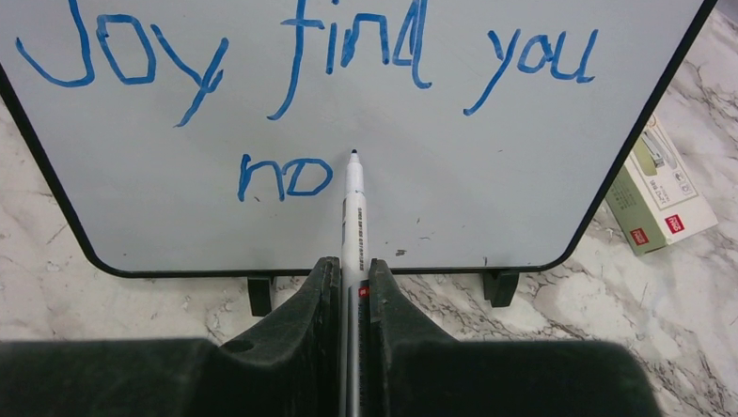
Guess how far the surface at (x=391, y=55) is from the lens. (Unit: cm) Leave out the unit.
17.7
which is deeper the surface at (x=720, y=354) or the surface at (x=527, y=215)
surface at (x=720, y=354)
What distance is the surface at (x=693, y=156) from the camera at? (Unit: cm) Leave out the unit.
36.6
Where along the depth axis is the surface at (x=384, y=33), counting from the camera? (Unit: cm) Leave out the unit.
17.1
